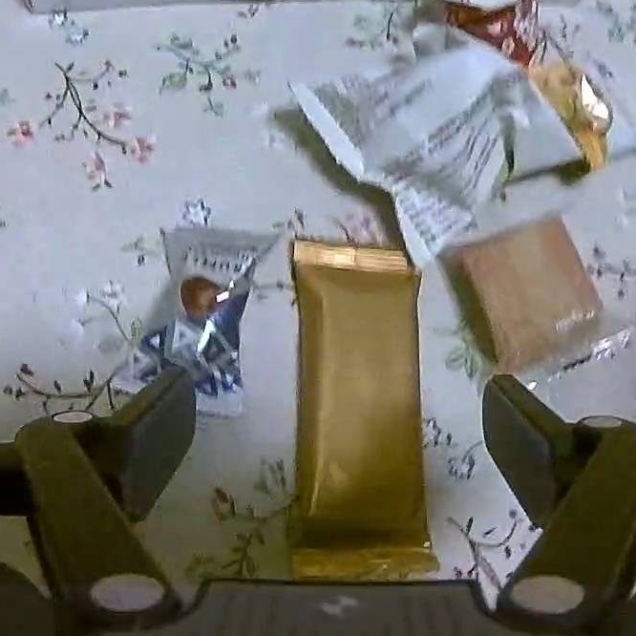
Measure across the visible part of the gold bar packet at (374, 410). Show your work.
Real size ≈ 3.5 cm
Opposite edges: (297, 410), (421, 410)
Size in pixels = 421 − 297 = 124 px
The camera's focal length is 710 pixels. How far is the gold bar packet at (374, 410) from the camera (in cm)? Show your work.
Distance = focal length × real size / size in pixels = 710 × 3.5 / 124 = 20.0 cm
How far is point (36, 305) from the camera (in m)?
0.205
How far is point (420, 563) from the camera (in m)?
0.177
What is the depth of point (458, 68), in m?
0.218
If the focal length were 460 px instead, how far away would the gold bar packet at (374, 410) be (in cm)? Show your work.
Distance = focal length × real size / size in pixels = 460 × 3.5 / 124 = 13.0 cm
